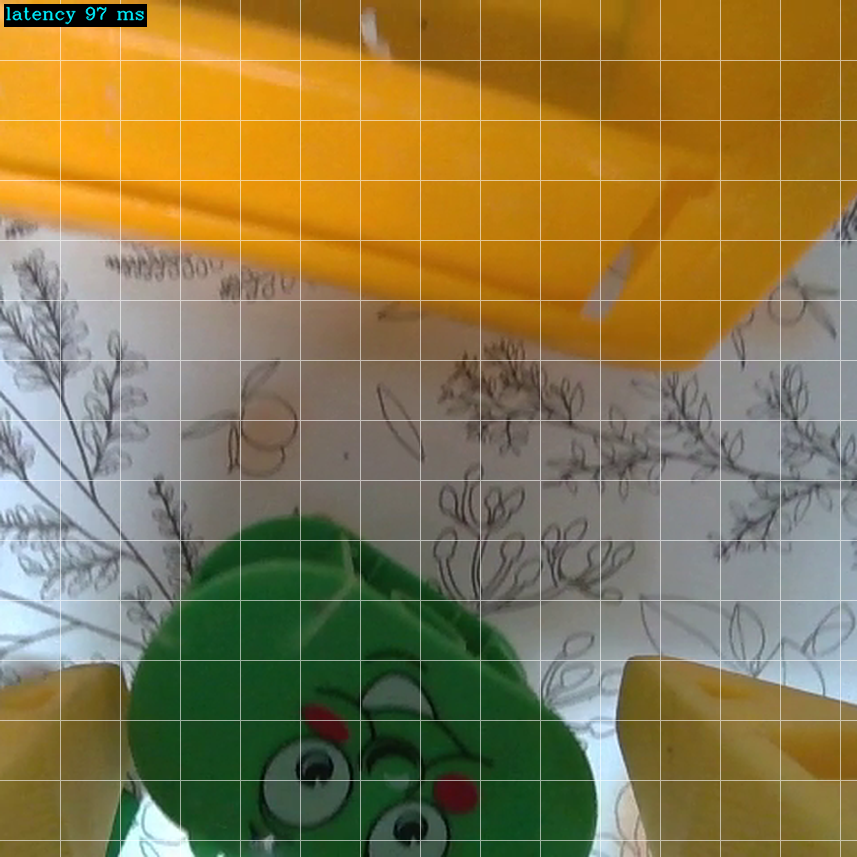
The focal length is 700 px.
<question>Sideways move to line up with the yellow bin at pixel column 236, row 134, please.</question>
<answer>left: 0.015 m</answer>
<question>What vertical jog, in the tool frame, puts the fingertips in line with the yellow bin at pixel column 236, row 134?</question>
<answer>up: 0.069 m</answer>
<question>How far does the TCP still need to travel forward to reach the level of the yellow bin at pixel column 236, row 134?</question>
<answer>0.009 m</answer>
